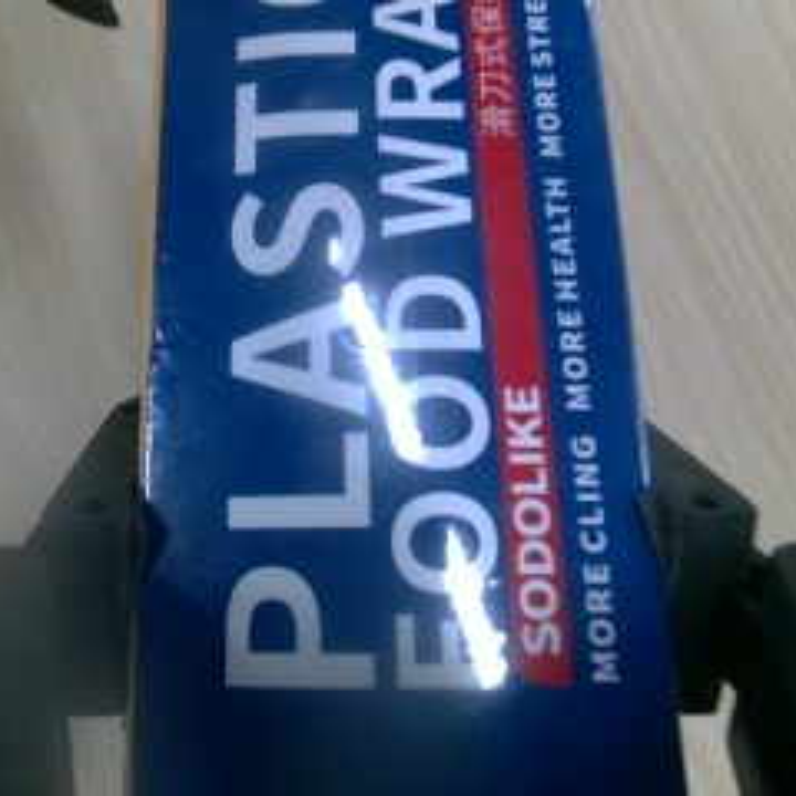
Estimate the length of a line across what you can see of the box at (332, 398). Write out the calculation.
True size ~ 4.4 cm
Edge pixels: (147, 398), (635, 398)
Size in the image = 635 - 147 = 488 px
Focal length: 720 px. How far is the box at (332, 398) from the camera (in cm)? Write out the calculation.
Depth = focal length * true size / size in the image = 720 * 4.4 / 488 = 6.5 cm
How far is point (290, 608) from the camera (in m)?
0.06
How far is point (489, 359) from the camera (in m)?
0.07
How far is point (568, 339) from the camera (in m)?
0.07
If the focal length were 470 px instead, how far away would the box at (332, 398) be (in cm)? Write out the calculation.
Depth = focal length * true size / size in the image = 470 * 4.4 / 488 = 4.2 cm
